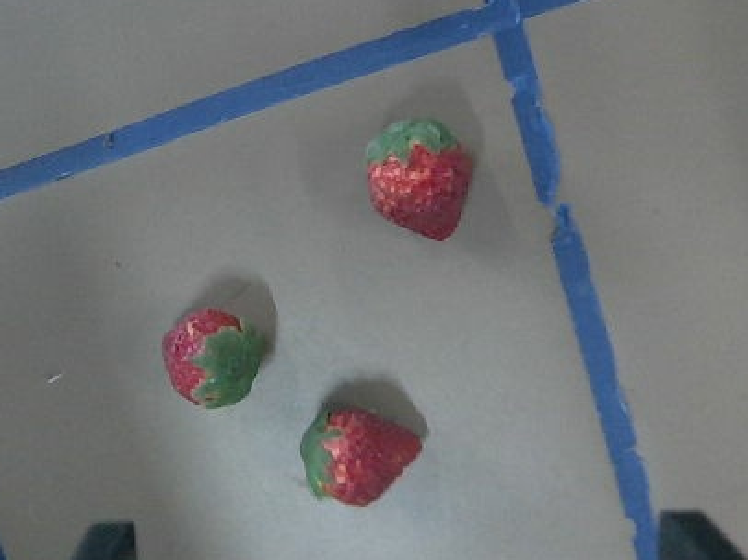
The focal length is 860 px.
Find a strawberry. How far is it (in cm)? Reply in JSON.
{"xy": [354, 452], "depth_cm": 27.2}
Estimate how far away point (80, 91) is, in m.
0.29
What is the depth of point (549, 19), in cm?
26.5
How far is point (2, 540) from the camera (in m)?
0.33
